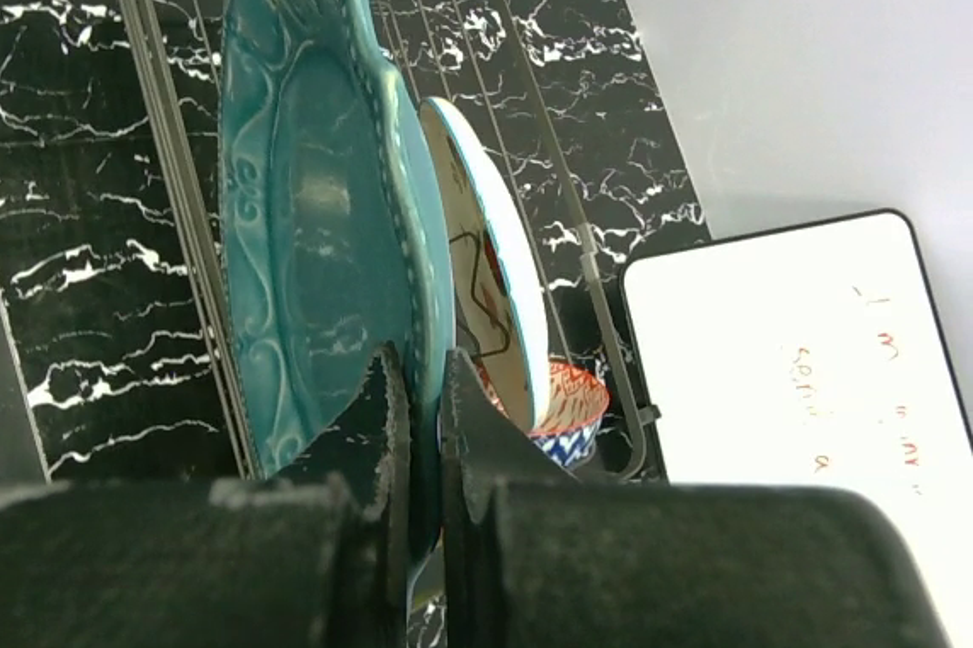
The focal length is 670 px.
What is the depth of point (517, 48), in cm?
63.8
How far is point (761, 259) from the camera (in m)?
0.610
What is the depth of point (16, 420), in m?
0.334
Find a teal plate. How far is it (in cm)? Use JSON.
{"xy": [332, 210], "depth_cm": 17.7}
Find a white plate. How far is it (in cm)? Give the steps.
Pixel: (502, 305)
Edges: (452, 104), (533, 427)
Size in pixels = sqrt((533 - 452)^2 + (427 - 104)^2) = 333 px
Physical size: about 17.1 cm
Depth = focal length * physical size / size in pixels = 670 * 17.1 / 333 = 34.4 cm
